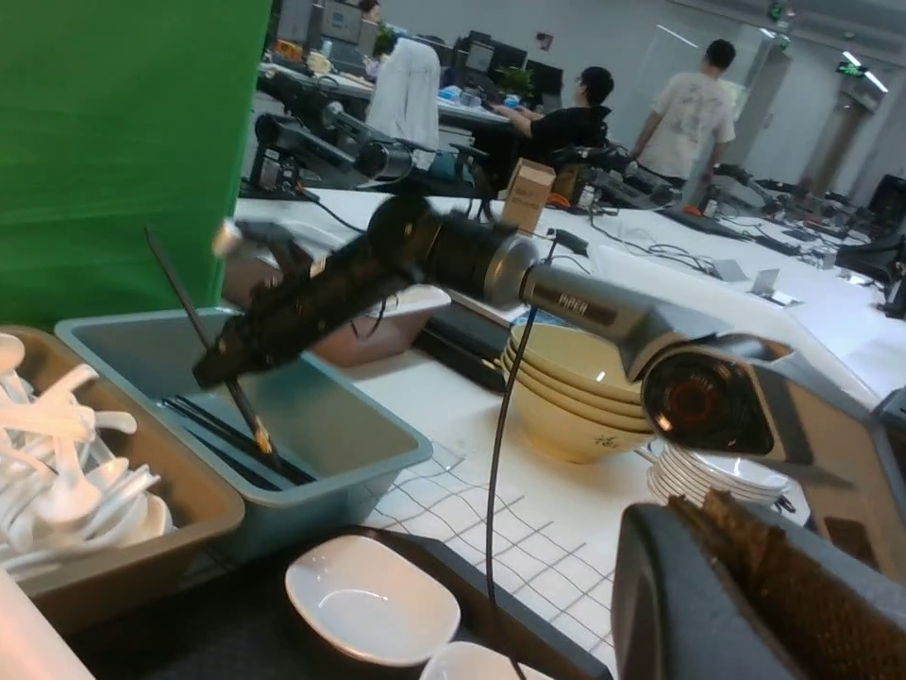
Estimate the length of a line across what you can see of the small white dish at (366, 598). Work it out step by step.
Physical span ≈ 12.8 cm
Edges: (302, 555), (437, 649)
Span in the image = √((437 − 302)² + (649 − 555)²) = 165 px
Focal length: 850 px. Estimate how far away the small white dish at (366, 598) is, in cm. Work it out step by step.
Depth = focal length × physical span / span in the image = 850 × 12.8 / 165 = 65.9 cm
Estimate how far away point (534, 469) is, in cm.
100.1
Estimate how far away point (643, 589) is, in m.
0.106
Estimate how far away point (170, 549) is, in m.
0.541
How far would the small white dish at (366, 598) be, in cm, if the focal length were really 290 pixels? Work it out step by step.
Depth = focal length × physical span / span in the image = 290 × 12.8 / 165 = 22.5 cm
